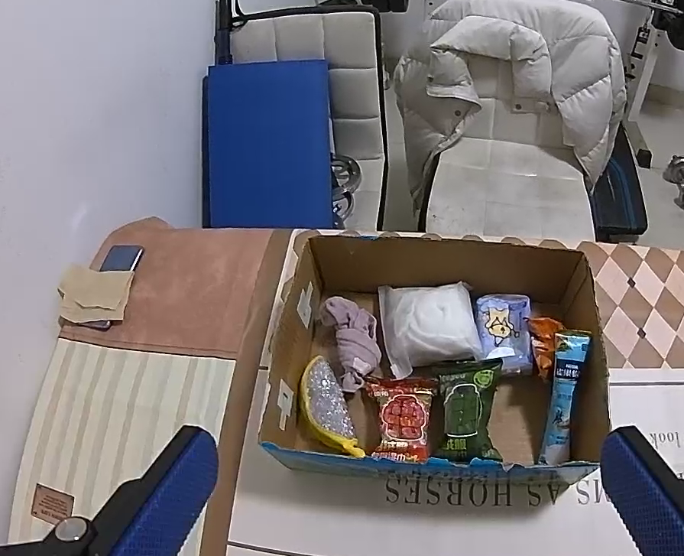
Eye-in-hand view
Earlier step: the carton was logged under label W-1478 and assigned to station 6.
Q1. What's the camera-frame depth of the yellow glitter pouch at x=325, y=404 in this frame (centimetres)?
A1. 52.3cm

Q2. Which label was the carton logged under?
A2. The carton was logged under label W-1478.

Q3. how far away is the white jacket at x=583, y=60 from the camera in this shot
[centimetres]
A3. 100.6cm

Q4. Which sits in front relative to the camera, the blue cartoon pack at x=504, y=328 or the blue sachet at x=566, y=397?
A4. the blue sachet

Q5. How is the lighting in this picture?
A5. Bright and fairly even

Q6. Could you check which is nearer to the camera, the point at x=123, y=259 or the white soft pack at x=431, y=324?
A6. the white soft pack

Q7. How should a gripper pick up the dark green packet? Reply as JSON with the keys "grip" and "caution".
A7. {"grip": "close gently around the sides of the packet and lift straight up", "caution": "avoid squeezing hard, as the soft wrapper could burst or its contents could be crushed"}

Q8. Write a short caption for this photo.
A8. An open cardboard box holding snack packets, a cloth and other small items sits on a covered table between two blue-padded gripper fingers.

